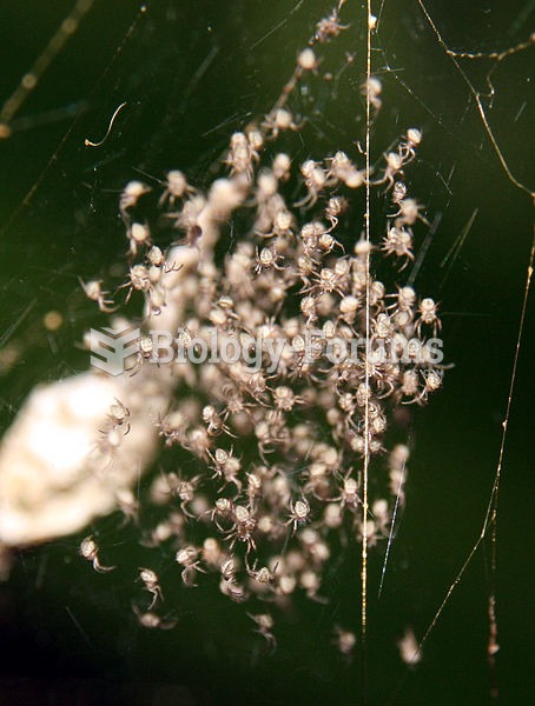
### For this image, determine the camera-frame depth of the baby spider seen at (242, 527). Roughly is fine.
61 mm

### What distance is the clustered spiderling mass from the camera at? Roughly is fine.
60 mm

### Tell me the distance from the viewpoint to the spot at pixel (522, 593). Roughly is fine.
65 mm

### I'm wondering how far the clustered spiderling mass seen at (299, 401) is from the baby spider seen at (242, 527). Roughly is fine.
8 mm

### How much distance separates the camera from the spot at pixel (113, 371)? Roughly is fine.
60 mm

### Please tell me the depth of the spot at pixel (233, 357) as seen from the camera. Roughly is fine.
60 mm

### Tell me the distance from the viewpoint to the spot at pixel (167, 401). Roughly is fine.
60 mm

